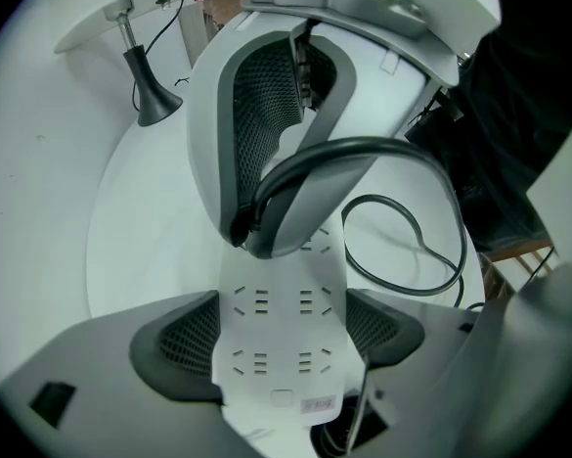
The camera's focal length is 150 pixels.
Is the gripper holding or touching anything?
Yes, the gripper at the bottom has its jaws against the sides of a white power strip.
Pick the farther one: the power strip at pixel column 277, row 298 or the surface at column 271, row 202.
The power strip at pixel column 277, row 298
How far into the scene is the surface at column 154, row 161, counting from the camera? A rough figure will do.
6 in
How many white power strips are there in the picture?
Just one.
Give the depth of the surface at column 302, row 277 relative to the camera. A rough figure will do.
4 in
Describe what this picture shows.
A wrist camera looks down at a white power strip between two gripper jaws on a white table, with another grey and white gripper and a black cable above it.
